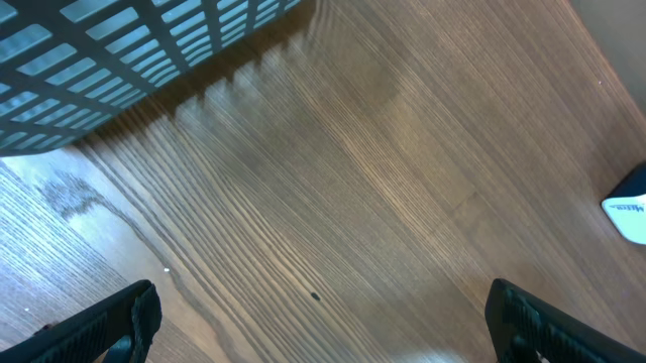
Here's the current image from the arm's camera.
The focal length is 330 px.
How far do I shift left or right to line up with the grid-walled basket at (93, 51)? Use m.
0.127 left
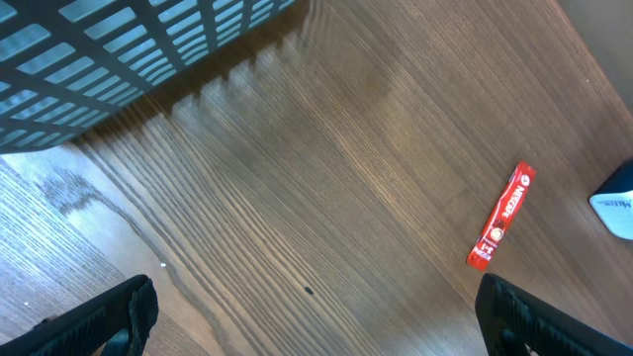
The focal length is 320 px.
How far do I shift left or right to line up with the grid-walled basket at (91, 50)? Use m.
0.127 left
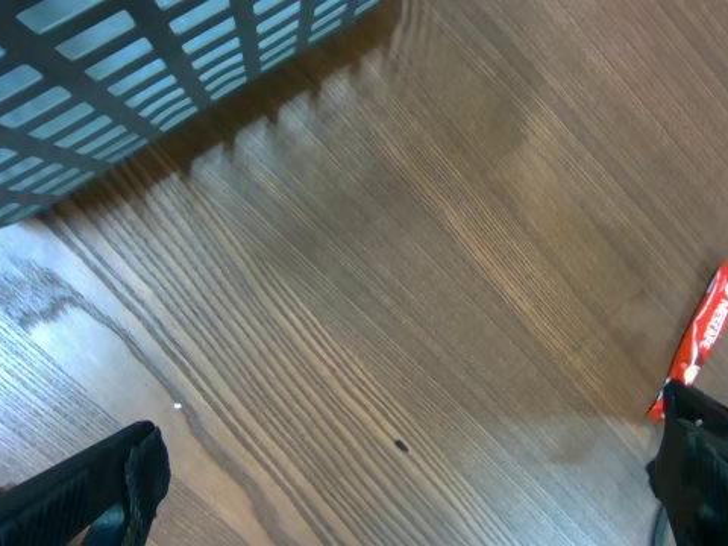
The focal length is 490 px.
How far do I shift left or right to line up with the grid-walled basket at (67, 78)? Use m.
0.127 left
